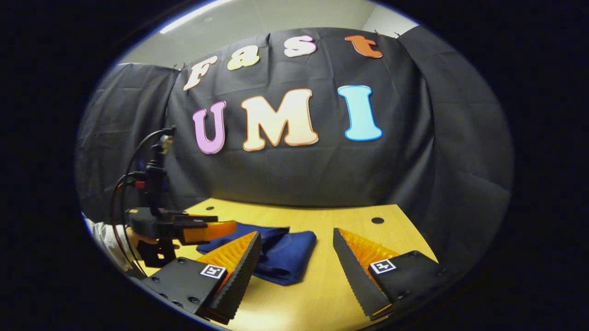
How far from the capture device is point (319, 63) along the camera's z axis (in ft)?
1.864

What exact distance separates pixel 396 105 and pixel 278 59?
68.8 cm

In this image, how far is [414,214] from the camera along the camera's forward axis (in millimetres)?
458

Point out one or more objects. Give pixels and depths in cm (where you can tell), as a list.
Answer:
- tabletop (322,280)
- jeans (280,255): 32.0 cm

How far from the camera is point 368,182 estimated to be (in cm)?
60.1

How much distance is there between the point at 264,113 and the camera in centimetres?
65.6

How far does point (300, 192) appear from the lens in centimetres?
69.1

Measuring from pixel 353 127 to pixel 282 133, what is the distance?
12.53 inches

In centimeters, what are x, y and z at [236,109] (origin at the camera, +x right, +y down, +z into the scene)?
(-31.3, -36.2, 68.4)

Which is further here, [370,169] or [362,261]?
[370,169]

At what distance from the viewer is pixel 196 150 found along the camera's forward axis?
768 mm

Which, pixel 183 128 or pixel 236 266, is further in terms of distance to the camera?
pixel 183 128

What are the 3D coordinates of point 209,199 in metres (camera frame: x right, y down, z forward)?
(-0.591, 0.236, 0.866)

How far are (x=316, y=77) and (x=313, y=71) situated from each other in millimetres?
55

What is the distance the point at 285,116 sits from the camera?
0.638 m

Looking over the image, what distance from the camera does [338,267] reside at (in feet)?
0.986

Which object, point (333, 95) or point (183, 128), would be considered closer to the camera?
point (333, 95)

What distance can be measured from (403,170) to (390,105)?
0.346 meters
